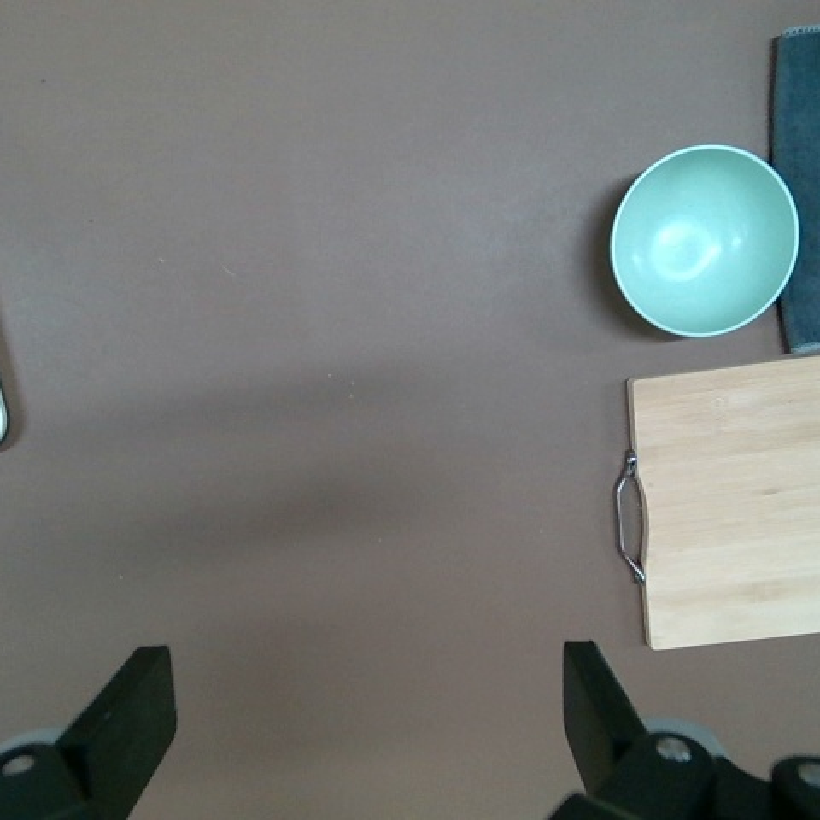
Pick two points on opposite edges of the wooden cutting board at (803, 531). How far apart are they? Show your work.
True size ≈ 23.6 cm
Edge pixels: (784, 358), (814, 630)
Apparent size = √((814 − 784)² + (630 − 358)²) = 274 px
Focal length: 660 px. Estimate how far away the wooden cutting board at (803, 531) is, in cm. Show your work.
Depth = focal length × true size ÷ apparent size = 660 × 23.6 ÷ 274 = 56.8 cm
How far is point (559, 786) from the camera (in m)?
0.600
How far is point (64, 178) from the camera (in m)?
0.523
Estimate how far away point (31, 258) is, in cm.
53.4
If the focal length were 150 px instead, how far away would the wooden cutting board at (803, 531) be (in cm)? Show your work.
Depth = focal length × true size ÷ apparent size = 150 × 23.6 ÷ 274 = 12.9 cm
